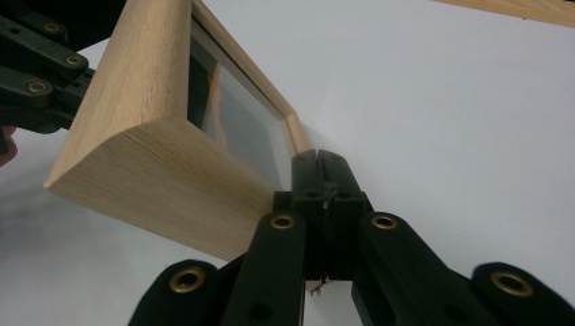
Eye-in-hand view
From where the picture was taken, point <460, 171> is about 18 centimeters away.
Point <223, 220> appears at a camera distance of 8 centimeters.
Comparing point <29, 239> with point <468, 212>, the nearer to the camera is point <468, 212>.
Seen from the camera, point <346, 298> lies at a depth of 14 centimeters.
